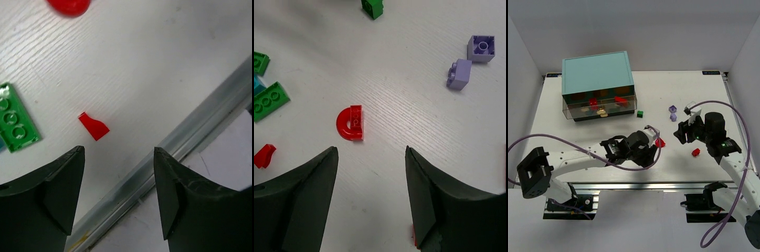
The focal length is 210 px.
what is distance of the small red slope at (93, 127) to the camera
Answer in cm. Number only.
22.1
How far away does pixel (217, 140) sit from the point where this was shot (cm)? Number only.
27.7
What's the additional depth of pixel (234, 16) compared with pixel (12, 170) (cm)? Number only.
3.6
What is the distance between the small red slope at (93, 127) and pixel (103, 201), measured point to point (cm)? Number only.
9.9
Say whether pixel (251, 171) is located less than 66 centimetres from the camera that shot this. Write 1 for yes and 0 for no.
1
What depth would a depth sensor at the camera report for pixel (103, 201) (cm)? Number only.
25.6
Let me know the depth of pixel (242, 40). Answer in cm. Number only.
26.5
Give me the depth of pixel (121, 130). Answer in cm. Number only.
24.4
